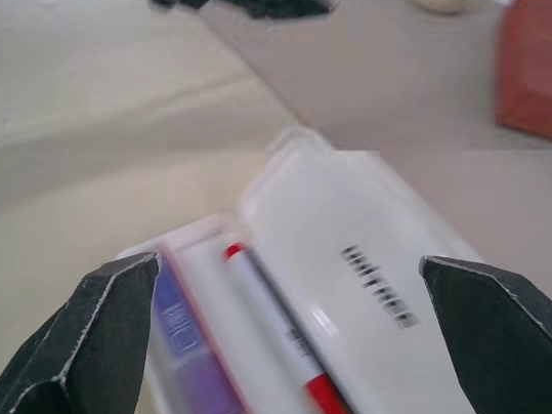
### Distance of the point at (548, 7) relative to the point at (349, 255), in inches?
15.3 inches

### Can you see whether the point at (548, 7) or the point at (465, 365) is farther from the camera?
the point at (548, 7)

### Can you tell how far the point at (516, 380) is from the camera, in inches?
2.7 inches

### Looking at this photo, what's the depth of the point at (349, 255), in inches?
9.0 inches

